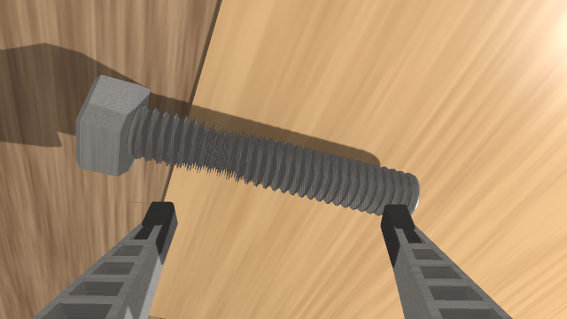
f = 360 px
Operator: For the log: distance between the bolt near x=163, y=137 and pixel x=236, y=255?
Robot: 90 millimetres
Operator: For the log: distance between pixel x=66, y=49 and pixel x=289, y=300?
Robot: 169 millimetres
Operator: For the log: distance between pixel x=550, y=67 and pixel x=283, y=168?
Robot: 104 millimetres
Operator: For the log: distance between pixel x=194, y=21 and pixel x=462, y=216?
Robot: 148 millimetres
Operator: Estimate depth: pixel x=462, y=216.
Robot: 176 millimetres
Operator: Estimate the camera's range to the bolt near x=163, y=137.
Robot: 123 millimetres
